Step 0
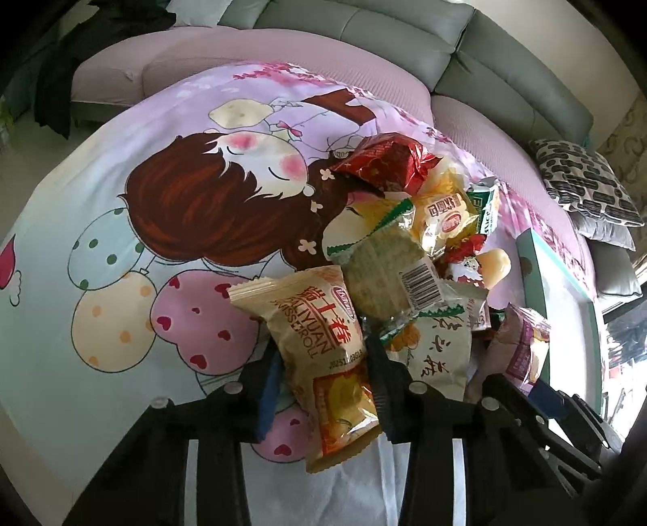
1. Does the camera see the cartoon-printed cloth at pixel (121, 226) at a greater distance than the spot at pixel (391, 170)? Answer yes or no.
No
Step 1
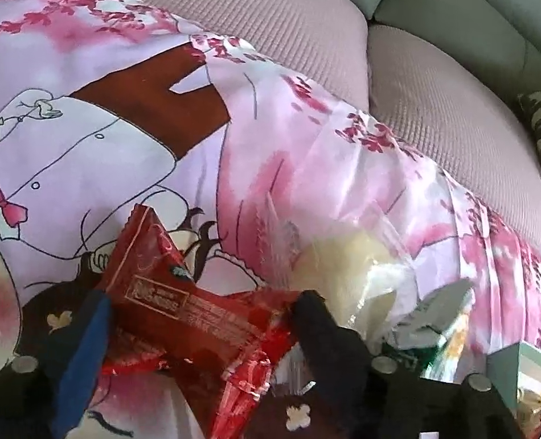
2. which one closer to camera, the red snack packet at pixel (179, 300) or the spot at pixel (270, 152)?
The red snack packet at pixel (179, 300)
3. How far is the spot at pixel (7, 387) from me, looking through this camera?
5.3 centimetres
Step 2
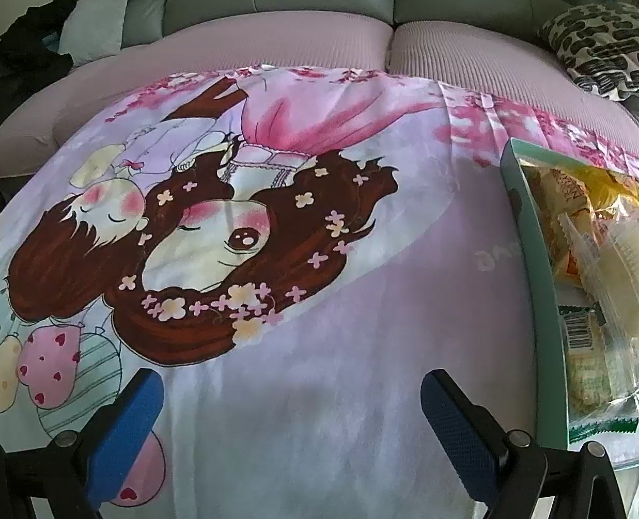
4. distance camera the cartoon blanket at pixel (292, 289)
16.8 centimetres
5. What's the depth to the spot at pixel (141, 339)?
15.0 centimetres
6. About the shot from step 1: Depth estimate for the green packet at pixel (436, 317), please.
13.2 centimetres
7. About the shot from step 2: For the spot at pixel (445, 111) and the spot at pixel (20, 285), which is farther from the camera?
The spot at pixel (445, 111)
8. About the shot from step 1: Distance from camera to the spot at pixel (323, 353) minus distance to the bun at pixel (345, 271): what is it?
-4.7 centimetres
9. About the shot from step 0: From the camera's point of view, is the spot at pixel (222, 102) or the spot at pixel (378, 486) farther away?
The spot at pixel (222, 102)
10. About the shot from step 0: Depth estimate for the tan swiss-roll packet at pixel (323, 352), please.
9.7 centimetres
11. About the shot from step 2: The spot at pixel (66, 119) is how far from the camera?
52.5 centimetres
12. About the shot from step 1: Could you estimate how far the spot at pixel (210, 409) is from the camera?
9.4 centimetres
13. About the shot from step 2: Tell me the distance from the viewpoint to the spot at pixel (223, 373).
14.0 centimetres
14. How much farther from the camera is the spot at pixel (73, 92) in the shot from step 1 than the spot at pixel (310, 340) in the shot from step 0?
6.8 centimetres
